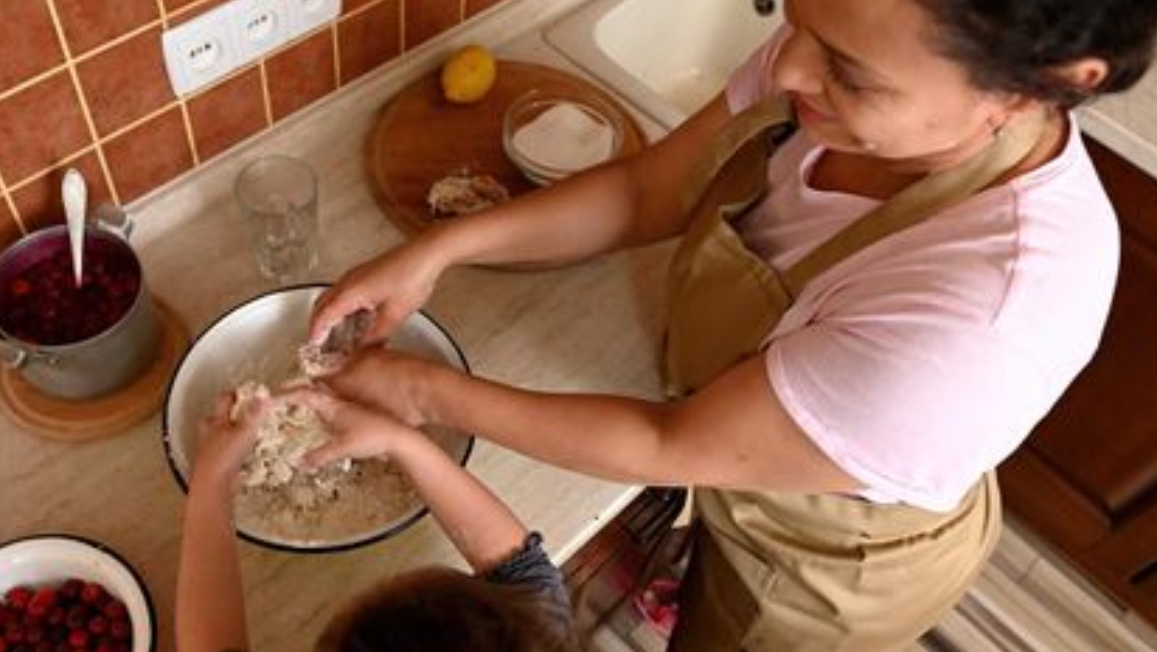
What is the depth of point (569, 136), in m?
1.155
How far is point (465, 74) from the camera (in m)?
1.180
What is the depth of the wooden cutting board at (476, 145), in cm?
116.4
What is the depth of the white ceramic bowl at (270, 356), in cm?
93.0
